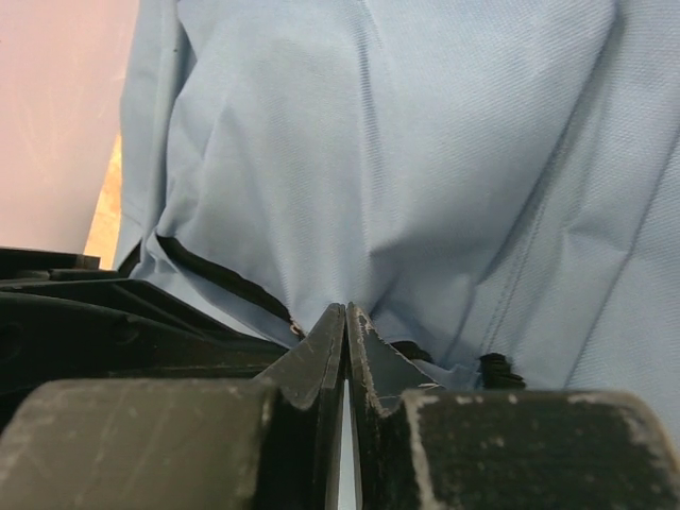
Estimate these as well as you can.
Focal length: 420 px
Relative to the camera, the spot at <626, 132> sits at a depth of 121 mm.
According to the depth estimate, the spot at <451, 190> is 135 mm from the camera.
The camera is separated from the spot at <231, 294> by 203 mm.
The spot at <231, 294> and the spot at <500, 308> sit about 124 mm from each other.
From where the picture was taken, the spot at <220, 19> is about 197 mm away.
